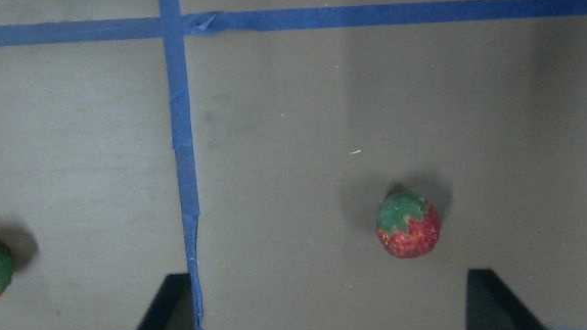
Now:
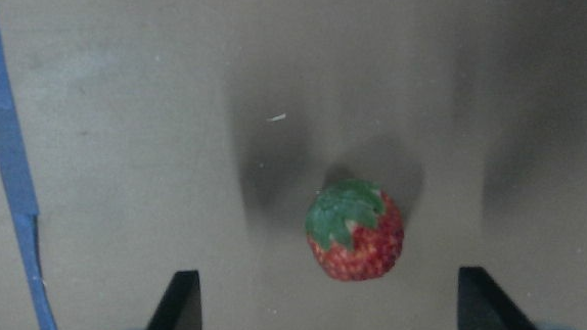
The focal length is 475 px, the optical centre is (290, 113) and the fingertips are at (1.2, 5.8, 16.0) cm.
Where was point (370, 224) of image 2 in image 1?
[419, 218]
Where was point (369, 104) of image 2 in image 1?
[415, 142]
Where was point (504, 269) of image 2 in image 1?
[510, 256]
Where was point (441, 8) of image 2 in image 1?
[460, 83]
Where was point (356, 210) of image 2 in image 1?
[409, 210]
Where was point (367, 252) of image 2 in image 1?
[417, 236]
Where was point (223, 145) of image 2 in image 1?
[321, 170]
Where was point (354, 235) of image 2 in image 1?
[409, 225]
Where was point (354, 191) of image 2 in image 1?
[407, 198]
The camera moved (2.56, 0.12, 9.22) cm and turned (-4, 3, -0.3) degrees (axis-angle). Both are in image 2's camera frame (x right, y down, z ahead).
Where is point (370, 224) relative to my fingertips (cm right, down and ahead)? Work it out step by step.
In image 1: (419, 218)
Lens distortion: small
Without the rotation = (419, 218) rotated by (4, -3, 0.3) degrees = (391, 183)
Shift in y = 183 - 224 = -41 px
Pixels from centre = 183 - 113 = 70 px
Depth = (focal length * move down - pixels from centre * move ahead) / shift = (475 * 0.12 - 70 * 9.22) / (-41) = (57 - 645.4) / (-41) = -588.4 / (-41) = 14.4 cm
Right of the camera = (x - centre x) * depth / focal length = (370 - 290) * 14.4 / 475 = 2.4 cm
Down from the camera = (y - centre y) * depth / focal length = (224 - 113) * 14.4 / 475 = 3.4 cm
Offset = (right, down, depth) - fingertips = (2.4, 3.4, 14.4) - (1.2, 5.8, 16.0) = (1.2, -2.4, -1.6) cm
If I closed now, would that point be between the fingertips? no
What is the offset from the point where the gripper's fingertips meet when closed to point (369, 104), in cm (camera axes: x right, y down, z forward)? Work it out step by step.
In image 1: (415, 142)
Lens distortion: small
Without the rotation = (415, 142) rotated by (4, -3, 0.3) degrees = (388, 109)
Shift in x = 388 - 369 = 19 px
Pixels from centre = 388 - 290 = 98 px
Depth = (focal length * move right - pixels from centre * move ahead) / shift = (475 * 2.56 - 98 * 9.22) / 19 = (1216 - 903.56) / 19 = 312.44 / 19 = 16.4 cm
Right of the camera = (x - centre x) * depth / focal length = (369 - 290) * 16.4 / 475 = 2.7 cm
Down from the camera = (y - centre y) * depth / focal length = (104 - 113) * 16.4 / 475 = -0.3 cm
Offset = (right, down, depth) - fingertips = (2.7, -0.3, 16.4) - (1.2, 5.8, 16.0) = (1.5, -6.1, 0.4) cm
If I closed now, would that point be between the fingertips? no
